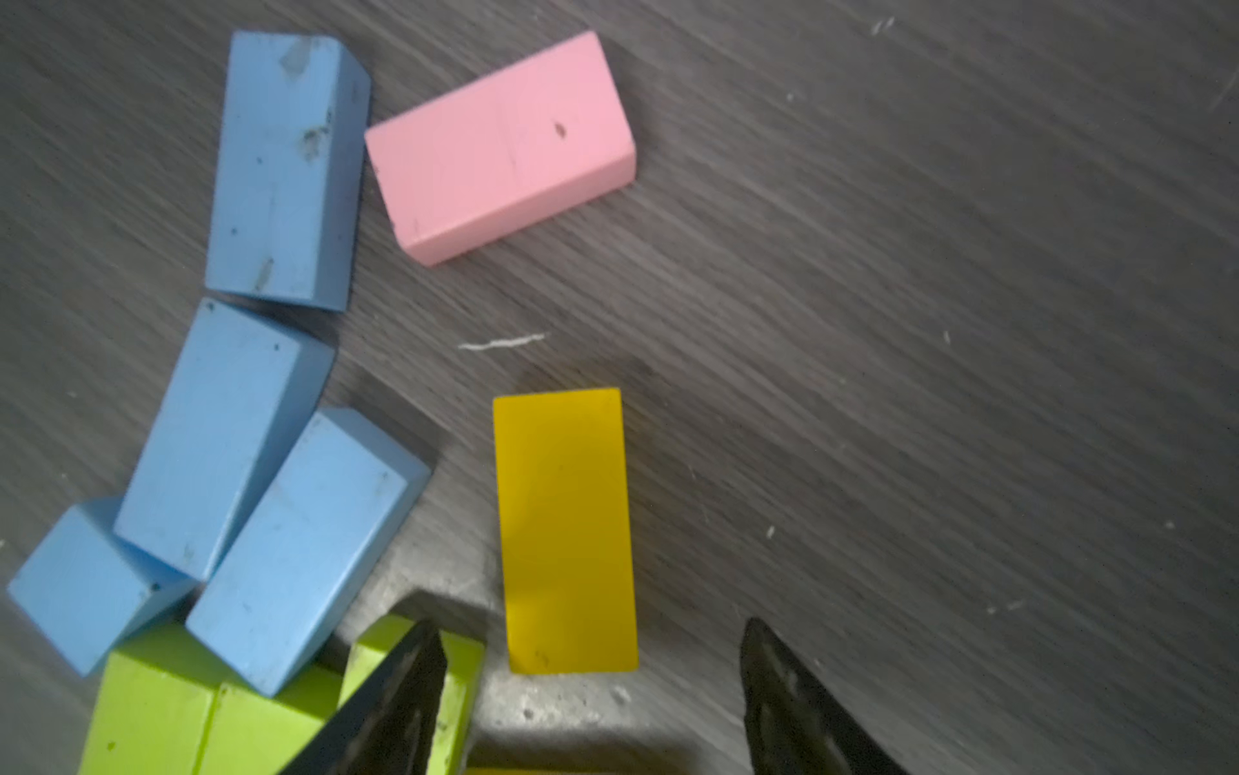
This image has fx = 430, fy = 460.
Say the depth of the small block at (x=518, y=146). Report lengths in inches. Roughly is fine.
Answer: The range from the camera to the small block at (x=518, y=146) is 4 inches.
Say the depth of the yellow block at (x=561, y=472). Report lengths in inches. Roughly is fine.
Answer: The range from the camera to the yellow block at (x=561, y=472) is 4 inches.
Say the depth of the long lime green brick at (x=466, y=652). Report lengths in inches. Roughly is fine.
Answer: The range from the camera to the long lime green brick at (x=466, y=652) is 4 inches.
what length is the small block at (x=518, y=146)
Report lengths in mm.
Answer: End to end, the small block at (x=518, y=146) spans about 59 millimeters.
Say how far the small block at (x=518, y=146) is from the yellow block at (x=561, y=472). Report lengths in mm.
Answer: Between the small block at (x=518, y=146) and the yellow block at (x=561, y=472), the distance is 70 millimeters.
